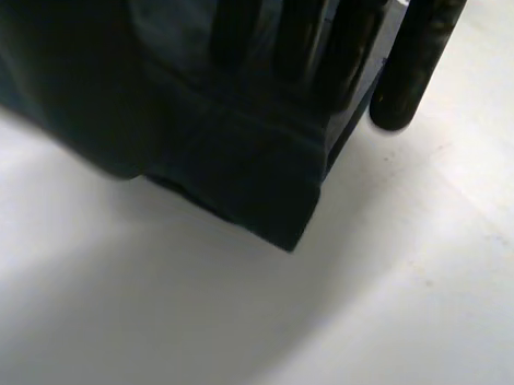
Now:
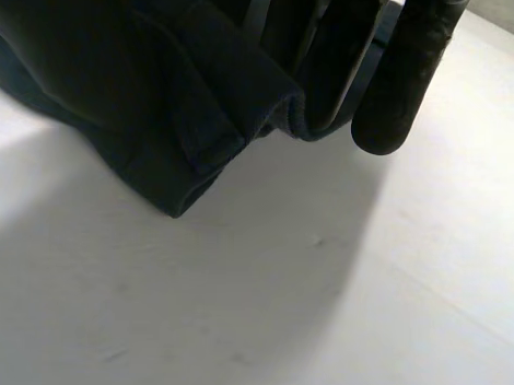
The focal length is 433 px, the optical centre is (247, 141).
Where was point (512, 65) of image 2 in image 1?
out of view
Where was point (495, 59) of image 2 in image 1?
out of view
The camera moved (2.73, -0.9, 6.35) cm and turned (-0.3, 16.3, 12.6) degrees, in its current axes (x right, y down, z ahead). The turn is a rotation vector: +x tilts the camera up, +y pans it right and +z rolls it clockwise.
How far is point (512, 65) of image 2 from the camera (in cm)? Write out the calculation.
Same point in image 1: out of view, so can't triangulate
Depth by eye ≈ 45.9 cm
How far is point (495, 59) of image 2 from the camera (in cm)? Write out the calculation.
Same point in image 1: out of view, so can't triangulate
Depth by eye ≈ 45.8 cm
